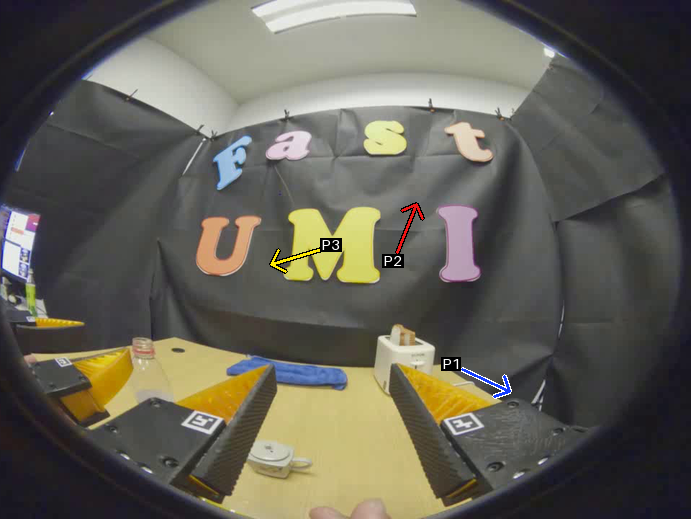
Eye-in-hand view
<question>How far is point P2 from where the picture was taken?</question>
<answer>The z-distance from the camera to point P2 is 31.5 inches.</answer>
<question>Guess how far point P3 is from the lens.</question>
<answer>The camera depth at point P3 is 33.3 inches.</answer>
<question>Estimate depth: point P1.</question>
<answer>Point P1 is at a depth of 21.8 inches.</answer>
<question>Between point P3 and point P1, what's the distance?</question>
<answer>Point P3 and point P1 sit about 43.4 inches from each other.</answer>
